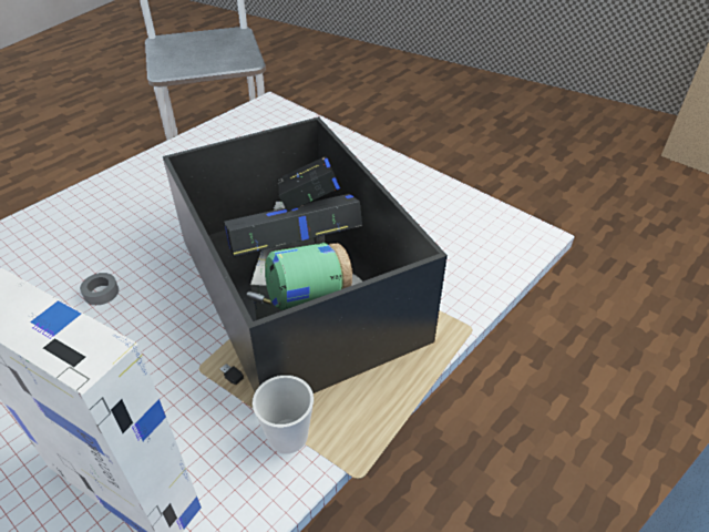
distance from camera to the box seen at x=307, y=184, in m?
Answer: 0.841
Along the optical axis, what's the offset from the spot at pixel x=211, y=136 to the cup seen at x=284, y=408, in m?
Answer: -0.511
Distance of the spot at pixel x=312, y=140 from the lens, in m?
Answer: 1.000
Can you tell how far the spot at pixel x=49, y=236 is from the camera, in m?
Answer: 1.026
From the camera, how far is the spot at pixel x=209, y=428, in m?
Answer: 0.758
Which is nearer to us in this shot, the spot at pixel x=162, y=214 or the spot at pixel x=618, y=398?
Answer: spot at pixel x=162, y=214
